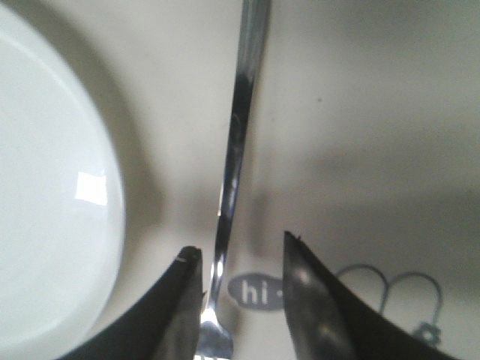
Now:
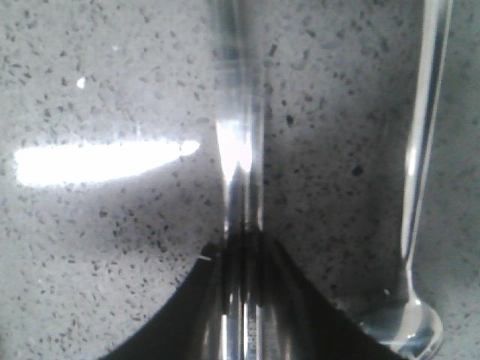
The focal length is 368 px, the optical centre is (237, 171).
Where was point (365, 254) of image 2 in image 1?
out of view
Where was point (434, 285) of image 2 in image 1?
out of view
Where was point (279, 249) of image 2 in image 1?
on the gripper
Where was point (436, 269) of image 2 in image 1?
out of view
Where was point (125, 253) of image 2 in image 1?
out of view
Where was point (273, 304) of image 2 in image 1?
on the gripper
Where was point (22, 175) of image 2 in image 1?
out of view
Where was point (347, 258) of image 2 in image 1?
out of view
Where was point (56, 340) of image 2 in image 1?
out of view
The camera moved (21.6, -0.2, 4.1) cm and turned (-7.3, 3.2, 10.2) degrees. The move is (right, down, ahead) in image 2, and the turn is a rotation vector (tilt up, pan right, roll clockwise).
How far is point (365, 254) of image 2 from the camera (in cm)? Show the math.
Match in image 1: out of view, so can't triangulate
Depth by eye ≈ 12.4 cm
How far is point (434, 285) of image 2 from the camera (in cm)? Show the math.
Match in image 1: out of view, so can't triangulate
Depth by eye ≈ 12.7 cm
